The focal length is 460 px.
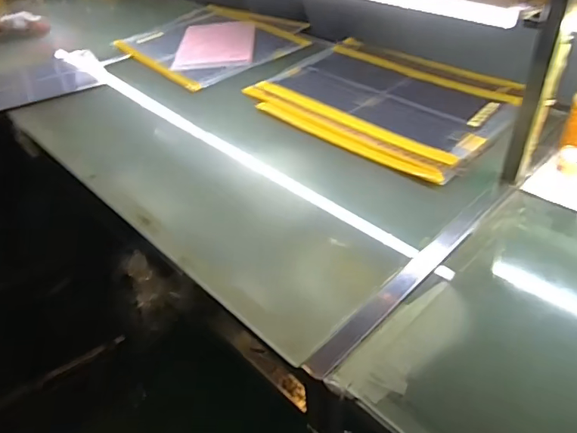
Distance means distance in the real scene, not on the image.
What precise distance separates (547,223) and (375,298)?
32.0 centimetres

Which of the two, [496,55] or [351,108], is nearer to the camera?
[351,108]

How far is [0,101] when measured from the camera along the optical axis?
3.902 ft

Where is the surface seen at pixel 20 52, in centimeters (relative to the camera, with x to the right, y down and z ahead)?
(-106.8, -65.1, 184.7)

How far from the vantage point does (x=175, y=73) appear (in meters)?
1.234

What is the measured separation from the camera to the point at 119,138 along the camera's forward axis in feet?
3.666

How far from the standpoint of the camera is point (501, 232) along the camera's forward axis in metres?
0.725

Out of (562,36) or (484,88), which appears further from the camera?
(484,88)

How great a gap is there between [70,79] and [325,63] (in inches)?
28.56

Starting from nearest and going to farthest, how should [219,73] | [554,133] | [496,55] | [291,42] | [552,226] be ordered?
[552,226] → [554,133] → [219,73] → [291,42] → [496,55]

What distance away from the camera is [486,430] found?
506mm

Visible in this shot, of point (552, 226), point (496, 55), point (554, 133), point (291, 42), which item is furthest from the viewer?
point (496, 55)

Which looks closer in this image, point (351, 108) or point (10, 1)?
point (351, 108)

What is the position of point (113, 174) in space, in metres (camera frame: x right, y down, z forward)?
(-0.369, -0.088, 0.977)

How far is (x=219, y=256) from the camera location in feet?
2.439

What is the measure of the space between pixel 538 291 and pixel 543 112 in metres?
0.482

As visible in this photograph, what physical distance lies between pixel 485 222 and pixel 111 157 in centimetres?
78.8

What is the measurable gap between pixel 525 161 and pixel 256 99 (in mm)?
608

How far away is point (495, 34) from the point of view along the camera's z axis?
1.880 m

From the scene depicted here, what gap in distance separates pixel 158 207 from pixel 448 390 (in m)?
0.569

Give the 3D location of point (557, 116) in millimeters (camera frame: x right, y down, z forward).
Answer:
(541, -201, 934)

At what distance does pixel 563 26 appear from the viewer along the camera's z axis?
640mm

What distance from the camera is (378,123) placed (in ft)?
3.265
